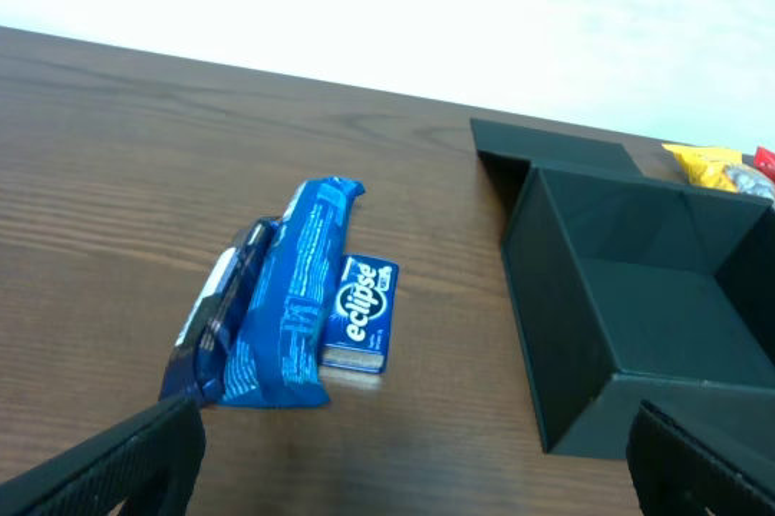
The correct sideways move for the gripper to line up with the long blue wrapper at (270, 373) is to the left.
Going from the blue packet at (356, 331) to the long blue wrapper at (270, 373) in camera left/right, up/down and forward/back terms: 39 millimetres to the left, 15 millimetres down and 38 millimetres back.
